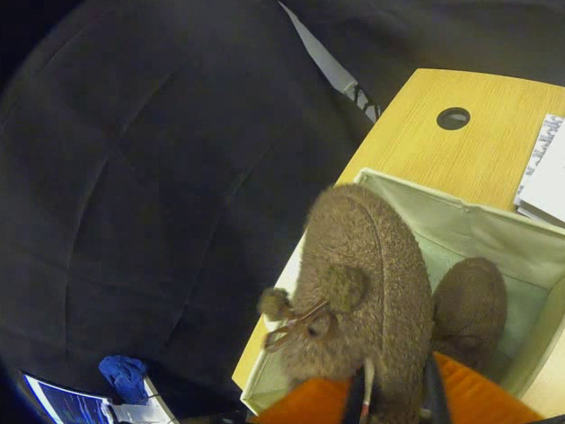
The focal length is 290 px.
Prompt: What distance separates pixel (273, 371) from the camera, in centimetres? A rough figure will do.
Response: 24 centimetres

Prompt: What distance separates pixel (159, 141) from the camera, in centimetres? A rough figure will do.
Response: 63 centimetres

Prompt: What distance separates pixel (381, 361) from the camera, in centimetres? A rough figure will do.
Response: 10 centimetres

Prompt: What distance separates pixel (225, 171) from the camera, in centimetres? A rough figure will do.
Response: 75 centimetres

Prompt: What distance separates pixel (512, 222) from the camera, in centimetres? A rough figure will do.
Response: 15 centimetres

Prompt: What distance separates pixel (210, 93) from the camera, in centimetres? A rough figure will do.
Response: 64 centimetres

